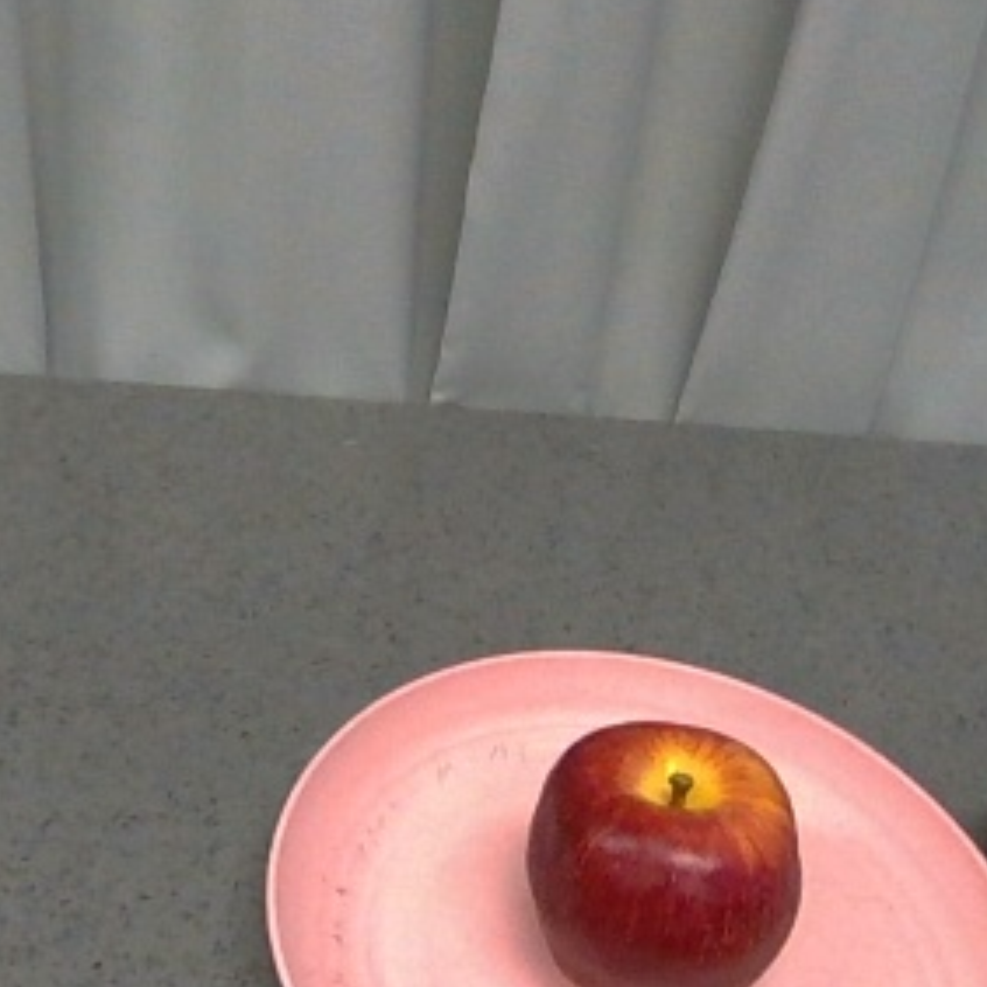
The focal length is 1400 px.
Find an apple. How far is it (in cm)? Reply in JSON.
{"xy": [663, 838], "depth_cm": 37.8}
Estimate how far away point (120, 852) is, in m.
0.463
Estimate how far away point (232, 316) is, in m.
0.719
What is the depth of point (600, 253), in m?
0.680
